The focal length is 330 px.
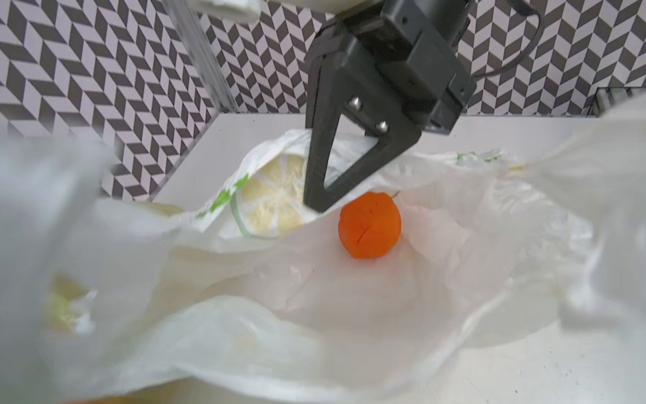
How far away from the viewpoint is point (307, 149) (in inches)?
8.08

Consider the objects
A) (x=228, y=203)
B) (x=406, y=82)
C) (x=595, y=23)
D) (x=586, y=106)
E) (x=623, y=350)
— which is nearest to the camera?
(x=406, y=82)

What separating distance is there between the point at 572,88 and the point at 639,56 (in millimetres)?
88

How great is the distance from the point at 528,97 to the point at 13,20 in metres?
0.704

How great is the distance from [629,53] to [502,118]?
7.52 inches

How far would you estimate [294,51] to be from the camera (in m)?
0.656

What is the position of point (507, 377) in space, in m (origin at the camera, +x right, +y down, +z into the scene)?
(0.175, 0.154, 0.277)

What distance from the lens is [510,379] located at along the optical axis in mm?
276

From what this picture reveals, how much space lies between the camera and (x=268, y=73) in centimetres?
70.1

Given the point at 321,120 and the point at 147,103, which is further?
the point at 147,103

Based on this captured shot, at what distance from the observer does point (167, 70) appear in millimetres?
638

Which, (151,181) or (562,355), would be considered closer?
(562,355)

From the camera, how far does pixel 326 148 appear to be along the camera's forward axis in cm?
20.0

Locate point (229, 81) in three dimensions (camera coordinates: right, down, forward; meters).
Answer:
(-0.181, -0.220, 0.737)

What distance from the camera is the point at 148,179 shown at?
600 mm

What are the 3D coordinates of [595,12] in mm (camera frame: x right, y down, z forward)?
(386, -250, 466)

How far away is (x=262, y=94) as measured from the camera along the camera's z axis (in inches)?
28.84

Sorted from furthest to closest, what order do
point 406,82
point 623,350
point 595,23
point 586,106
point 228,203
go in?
point 586,106, point 595,23, point 623,350, point 228,203, point 406,82

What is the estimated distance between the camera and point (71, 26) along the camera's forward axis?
50.5 centimetres

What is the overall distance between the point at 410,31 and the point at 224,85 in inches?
24.95

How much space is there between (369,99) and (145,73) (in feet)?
1.723

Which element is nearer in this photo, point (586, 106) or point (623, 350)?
point (623, 350)

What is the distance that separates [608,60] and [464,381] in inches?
20.26
